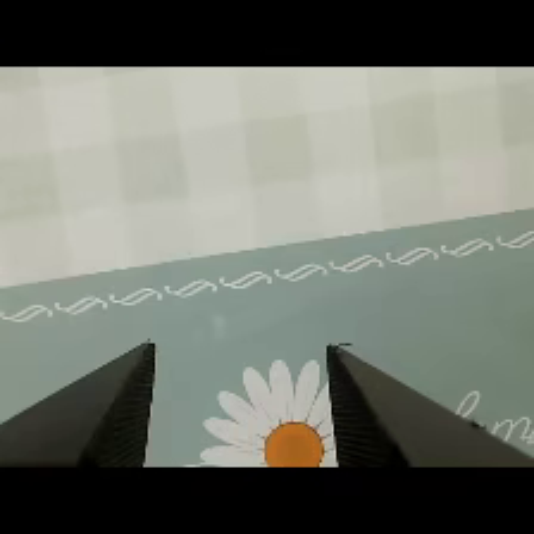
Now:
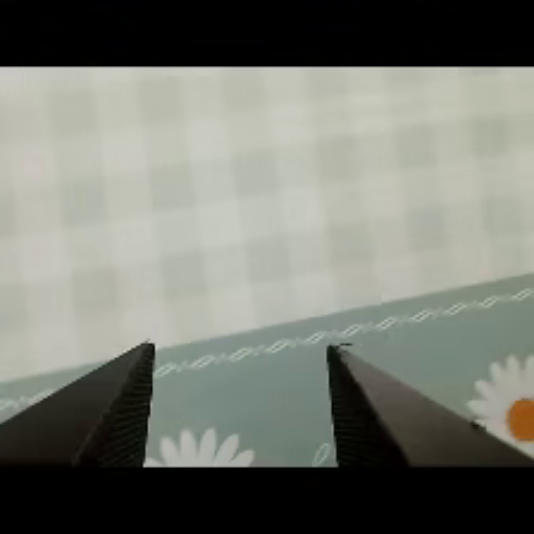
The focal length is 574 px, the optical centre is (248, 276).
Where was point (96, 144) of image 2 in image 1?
out of view
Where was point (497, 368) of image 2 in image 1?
out of view
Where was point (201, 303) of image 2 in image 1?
[301, 197]
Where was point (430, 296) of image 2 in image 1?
out of view
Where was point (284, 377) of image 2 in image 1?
[411, 307]
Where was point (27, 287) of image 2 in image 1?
[60, 161]
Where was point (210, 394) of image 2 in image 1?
[306, 323]
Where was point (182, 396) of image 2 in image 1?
[267, 323]
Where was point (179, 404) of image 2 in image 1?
[263, 332]
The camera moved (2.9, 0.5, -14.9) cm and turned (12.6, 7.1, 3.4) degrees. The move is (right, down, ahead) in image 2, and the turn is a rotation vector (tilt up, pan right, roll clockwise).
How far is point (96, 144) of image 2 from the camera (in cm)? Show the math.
Same point in image 1: out of view, so can't triangulate
Depth by eye ≈ 50.8 cm
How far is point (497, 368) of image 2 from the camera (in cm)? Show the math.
Same point in image 1: out of view, so can't triangulate
Depth by eye ≈ 54.2 cm
